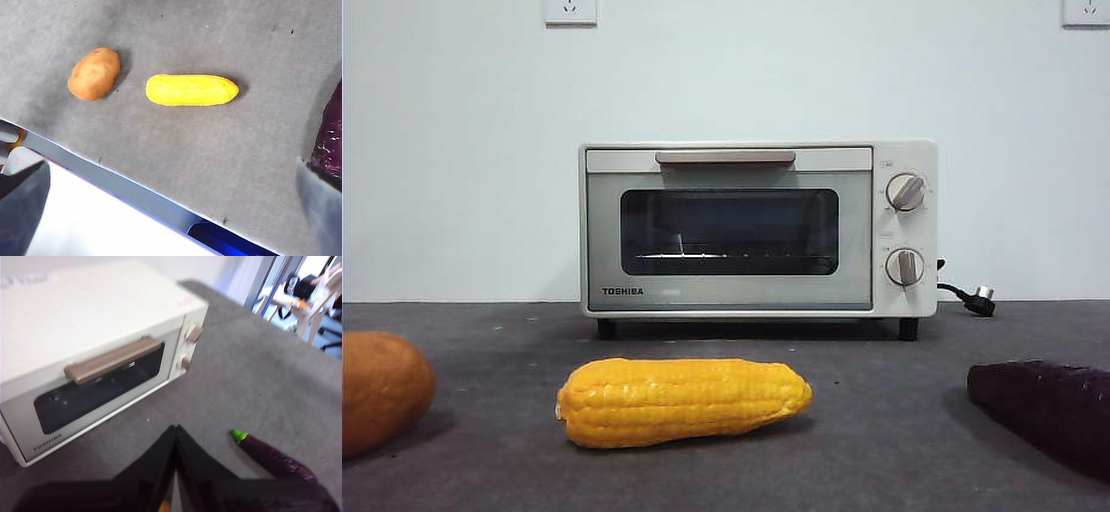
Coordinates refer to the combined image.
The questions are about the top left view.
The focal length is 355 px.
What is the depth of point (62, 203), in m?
0.557
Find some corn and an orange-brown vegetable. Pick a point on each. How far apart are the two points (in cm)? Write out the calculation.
Corn: at (192, 89), depth ≈ 45.8 cm
Orange-brown vegetable: at (95, 72), depth ≈ 54.0 cm
Difference in the image plane ≈ 14.7 cm
Depth difference = 54.0 - 45.8 = 8.2 cm
Straight-line distance = √(difference in the image plane² + depth difference²) = √(14.7² + 8.2²) = 16.8 cm
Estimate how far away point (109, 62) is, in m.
0.548
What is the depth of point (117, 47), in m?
0.603
